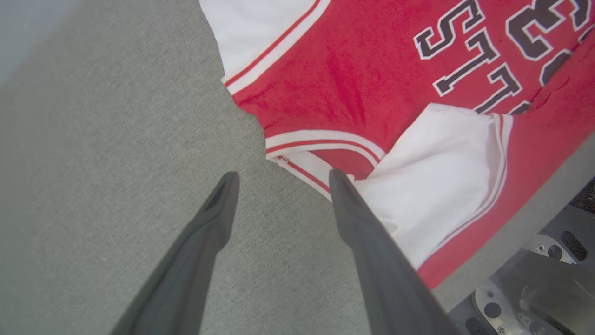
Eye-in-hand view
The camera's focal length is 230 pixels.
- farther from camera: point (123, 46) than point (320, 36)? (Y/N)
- Y
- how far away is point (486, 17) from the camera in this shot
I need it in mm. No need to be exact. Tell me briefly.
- Depth: 185 millimetres.
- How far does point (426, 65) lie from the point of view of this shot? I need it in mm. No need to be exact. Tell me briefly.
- It's roughly 186 millimetres from the lens.
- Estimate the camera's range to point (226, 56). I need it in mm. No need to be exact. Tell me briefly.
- 200 millimetres.
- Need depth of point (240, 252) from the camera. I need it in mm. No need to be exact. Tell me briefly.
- About 191 millimetres.
